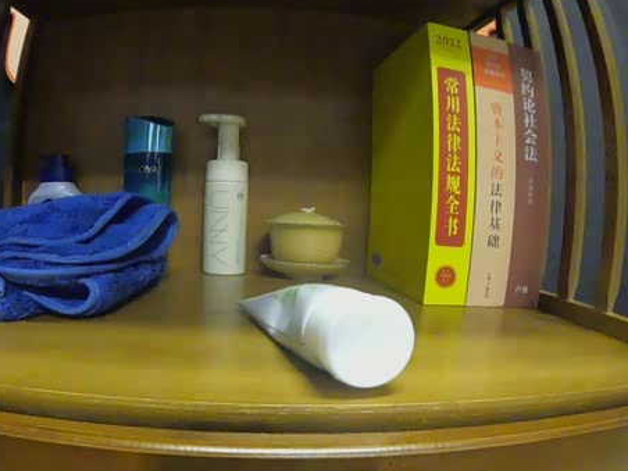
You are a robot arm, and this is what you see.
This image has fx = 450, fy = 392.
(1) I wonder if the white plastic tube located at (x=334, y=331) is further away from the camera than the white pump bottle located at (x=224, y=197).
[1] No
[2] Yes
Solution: 1
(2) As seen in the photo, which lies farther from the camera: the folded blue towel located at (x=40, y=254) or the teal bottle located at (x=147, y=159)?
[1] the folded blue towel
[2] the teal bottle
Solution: 2
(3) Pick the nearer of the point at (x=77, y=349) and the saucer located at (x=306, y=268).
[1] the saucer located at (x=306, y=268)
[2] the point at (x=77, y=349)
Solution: 2
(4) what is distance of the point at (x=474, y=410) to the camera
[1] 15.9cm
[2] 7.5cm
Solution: 1
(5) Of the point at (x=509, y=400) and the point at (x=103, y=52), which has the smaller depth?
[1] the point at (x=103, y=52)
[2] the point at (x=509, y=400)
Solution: 2
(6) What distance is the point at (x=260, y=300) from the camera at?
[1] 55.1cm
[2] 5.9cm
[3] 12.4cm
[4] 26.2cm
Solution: 4
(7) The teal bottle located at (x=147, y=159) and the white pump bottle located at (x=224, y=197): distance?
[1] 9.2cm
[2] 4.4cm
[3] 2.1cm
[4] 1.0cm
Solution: 1
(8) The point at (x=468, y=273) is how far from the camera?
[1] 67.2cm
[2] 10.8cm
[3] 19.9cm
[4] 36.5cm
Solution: 4
